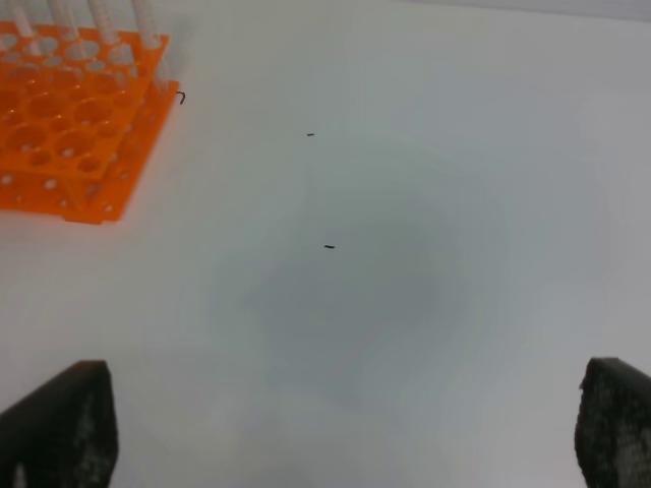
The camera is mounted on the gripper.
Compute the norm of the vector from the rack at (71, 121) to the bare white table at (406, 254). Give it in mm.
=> 270 mm
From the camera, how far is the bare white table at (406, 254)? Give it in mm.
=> 467 mm
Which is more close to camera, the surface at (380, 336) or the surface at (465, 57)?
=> the surface at (380, 336)
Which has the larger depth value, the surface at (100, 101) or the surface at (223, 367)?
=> the surface at (100, 101)
